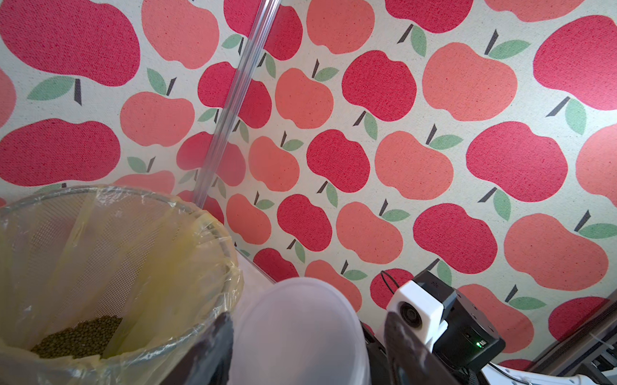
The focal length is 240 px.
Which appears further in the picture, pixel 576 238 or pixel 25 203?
pixel 576 238

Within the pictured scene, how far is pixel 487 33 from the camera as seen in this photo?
0.499m

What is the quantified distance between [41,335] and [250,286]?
0.401 meters

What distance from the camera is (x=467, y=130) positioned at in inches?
21.24

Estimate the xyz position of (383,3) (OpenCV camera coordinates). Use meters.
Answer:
(0.180, -0.423, 0.565)

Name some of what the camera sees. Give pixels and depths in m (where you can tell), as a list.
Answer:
- bin (62,244): 0.304 m
- frosted cap (297,349)

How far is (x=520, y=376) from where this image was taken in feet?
0.967

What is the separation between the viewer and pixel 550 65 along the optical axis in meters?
0.469

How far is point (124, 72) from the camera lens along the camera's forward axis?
0.482m

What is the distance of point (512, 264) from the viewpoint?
0.553 meters

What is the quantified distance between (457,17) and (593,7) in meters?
0.221

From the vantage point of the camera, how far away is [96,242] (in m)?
0.339

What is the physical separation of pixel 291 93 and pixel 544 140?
596 mm

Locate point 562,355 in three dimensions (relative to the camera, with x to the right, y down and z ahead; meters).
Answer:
(0.560, 0.336, 0.535)

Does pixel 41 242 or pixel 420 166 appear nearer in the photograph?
pixel 41 242

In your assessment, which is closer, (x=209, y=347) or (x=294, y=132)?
(x=209, y=347)

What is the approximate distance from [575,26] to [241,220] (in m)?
0.911

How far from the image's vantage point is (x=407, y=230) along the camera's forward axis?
62.4 cm
